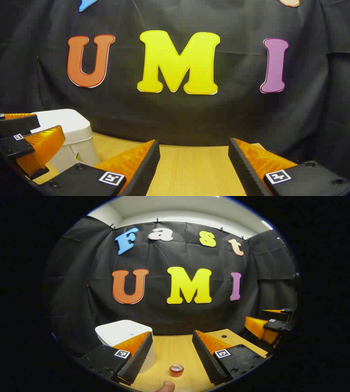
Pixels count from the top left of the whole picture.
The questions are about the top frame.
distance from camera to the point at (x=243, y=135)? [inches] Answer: 27.2
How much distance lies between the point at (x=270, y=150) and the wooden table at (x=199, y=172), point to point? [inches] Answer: 19.4
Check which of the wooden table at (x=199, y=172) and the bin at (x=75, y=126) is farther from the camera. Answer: wooden table
